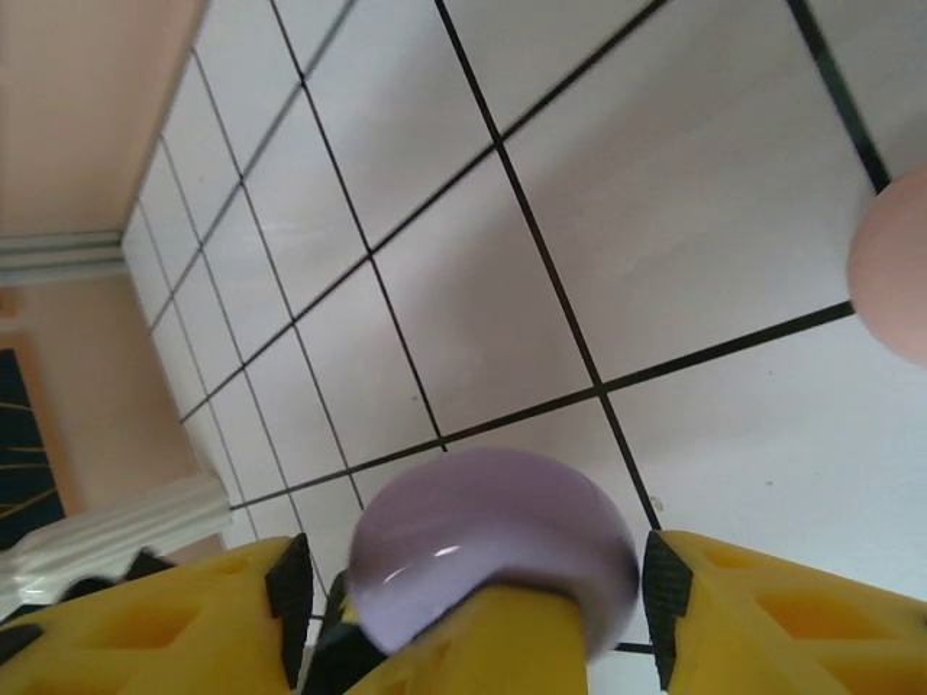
Which sideways direction, right or left, would not bring the gripper nearer to the pink blob near x=895, y=283 as the camera sees it?
Answer:
left
If the photo were mistakenly rotated 180 degrees and then flipped top-to-bottom, which side of centre would the pink blob near x=895, y=283 be on, right or left?
Answer:
left
